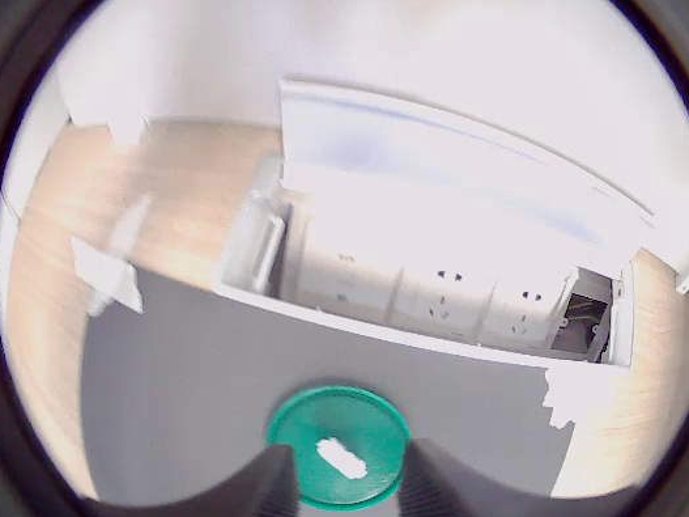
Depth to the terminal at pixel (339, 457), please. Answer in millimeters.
187 mm, roughly.

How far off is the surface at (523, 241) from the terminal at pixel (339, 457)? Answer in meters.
0.213 m

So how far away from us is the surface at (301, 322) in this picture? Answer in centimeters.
I'd say 22.1 cm.

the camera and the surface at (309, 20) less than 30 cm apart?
Yes.

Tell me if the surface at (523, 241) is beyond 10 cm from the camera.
Yes.

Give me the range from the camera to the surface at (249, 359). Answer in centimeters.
Approximately 21.1 cm.

